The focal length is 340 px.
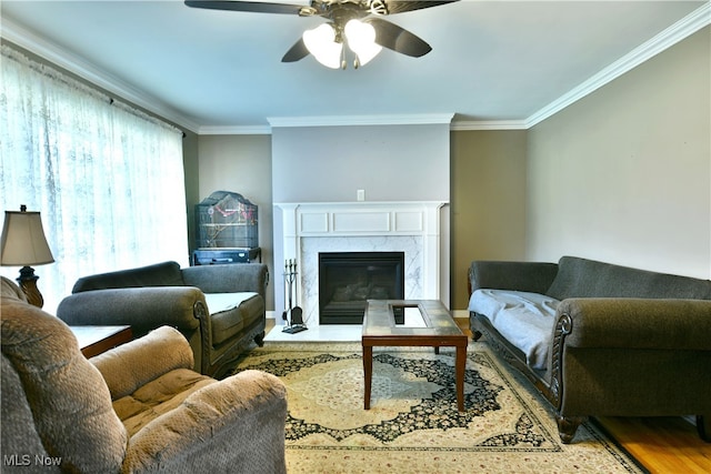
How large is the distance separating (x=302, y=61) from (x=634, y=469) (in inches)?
120

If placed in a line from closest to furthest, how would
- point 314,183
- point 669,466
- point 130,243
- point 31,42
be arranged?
1. point 669,466
2. point 31,42
3. point 130,243
4. point 314,183

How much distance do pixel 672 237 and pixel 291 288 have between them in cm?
334

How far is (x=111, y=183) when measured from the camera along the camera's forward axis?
2688 mm

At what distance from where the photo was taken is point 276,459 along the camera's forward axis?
1.21m

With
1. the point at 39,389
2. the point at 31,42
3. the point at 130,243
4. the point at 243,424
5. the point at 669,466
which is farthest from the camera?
the point at 130,243

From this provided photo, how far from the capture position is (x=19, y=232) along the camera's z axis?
1566 millimetres

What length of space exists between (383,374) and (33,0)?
3.08 metres

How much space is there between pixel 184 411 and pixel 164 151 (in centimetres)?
305

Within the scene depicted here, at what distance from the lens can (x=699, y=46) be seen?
2008mm

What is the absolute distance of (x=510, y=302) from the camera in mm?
2793

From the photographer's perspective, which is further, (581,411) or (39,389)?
(581,411)

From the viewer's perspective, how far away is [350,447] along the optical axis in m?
1.75

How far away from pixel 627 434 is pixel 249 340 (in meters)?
2.63

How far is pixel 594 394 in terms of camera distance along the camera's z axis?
1704mm

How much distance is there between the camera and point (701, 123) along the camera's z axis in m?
2.00

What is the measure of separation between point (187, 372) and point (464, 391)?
177 cm

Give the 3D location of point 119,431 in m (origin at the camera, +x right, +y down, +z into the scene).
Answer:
(-0.62, 0.51, 0.89)

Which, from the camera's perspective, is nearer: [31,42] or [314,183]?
[31,42]

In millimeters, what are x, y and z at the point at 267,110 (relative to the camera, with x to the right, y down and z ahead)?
(-926, -1327, 3568)

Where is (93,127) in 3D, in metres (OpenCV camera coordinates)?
(-1.94, -0.82, 2.53)

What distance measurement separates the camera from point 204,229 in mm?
3961

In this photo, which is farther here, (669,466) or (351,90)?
(351,90)
